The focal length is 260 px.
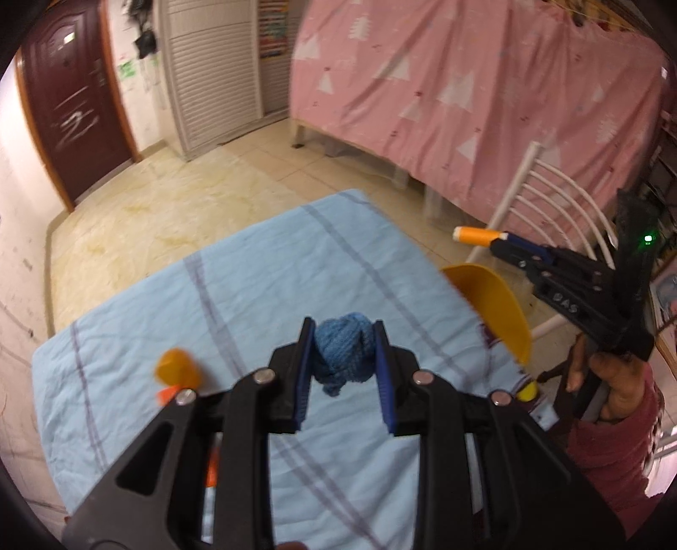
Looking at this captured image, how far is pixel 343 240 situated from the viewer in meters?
0.308

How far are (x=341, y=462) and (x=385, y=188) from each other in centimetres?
160.6

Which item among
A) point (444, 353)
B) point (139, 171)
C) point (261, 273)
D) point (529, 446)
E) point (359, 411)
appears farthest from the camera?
point (139, 171)

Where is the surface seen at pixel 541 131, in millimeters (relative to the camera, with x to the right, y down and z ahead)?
(964, -657, 855)

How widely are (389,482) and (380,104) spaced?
151.0cm

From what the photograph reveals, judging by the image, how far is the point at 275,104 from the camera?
6.651 ft

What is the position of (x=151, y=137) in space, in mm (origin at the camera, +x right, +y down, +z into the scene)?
(-1780, -1213, 1715)

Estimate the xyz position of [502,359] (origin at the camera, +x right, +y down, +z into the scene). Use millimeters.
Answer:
(172, 99, 231)

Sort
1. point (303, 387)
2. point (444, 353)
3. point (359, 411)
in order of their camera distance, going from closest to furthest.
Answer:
point (303, 387) < point (359, 411) < point (444, 353)

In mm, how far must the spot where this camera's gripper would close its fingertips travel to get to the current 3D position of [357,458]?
128

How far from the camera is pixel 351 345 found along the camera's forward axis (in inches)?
3.94

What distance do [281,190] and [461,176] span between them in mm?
1038

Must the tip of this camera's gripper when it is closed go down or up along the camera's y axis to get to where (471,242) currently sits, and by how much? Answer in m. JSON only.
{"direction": "up", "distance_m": 0.060}

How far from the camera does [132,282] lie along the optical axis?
1051 mm

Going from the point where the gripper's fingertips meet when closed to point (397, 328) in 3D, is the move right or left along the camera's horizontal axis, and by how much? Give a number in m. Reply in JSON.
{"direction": "right", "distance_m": 0.054}

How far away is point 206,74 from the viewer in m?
1.306

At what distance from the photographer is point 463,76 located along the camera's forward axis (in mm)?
893

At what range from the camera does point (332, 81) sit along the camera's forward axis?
127.5 cm

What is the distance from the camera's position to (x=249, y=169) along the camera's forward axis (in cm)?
163.9

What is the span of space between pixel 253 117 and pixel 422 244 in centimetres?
179.2

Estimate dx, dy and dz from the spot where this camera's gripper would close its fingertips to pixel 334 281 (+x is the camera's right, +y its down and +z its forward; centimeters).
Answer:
(-0.8, -2.0, 14.4)

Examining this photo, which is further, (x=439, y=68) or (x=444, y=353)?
(x=439, y=68)

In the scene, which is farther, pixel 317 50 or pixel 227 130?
pixel 227 130

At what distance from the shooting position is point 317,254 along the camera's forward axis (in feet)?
0.963

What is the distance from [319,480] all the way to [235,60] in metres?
2.286

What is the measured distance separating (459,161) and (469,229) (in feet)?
3.616

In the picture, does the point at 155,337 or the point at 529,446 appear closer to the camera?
the point at 529,446
